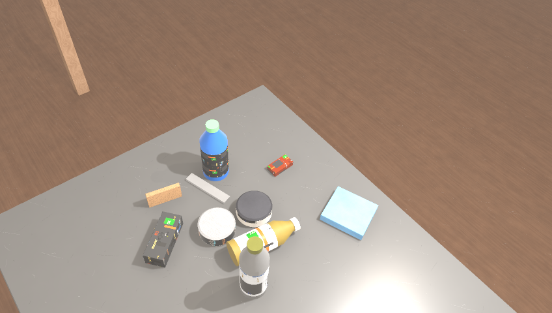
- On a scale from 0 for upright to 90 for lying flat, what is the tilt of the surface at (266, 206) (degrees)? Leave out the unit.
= 89
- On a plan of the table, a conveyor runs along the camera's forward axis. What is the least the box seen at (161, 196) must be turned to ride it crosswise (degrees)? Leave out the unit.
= 26
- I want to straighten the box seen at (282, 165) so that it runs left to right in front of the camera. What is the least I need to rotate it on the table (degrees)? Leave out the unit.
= 41
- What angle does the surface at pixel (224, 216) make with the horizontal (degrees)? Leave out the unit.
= 0
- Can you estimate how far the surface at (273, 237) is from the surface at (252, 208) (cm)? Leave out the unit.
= 9.8
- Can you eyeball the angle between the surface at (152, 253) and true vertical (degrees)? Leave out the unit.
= 89
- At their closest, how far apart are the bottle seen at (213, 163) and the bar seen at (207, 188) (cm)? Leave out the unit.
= 1.2
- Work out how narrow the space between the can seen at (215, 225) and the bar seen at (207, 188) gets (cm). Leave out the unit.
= 3.0
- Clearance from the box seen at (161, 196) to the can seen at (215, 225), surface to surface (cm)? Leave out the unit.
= 8.7
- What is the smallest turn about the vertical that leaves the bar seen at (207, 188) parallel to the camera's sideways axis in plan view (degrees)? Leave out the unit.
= 34
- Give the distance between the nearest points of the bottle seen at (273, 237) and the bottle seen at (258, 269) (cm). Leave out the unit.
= 1.7
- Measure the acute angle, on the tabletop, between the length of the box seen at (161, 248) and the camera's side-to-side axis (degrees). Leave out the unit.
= 78
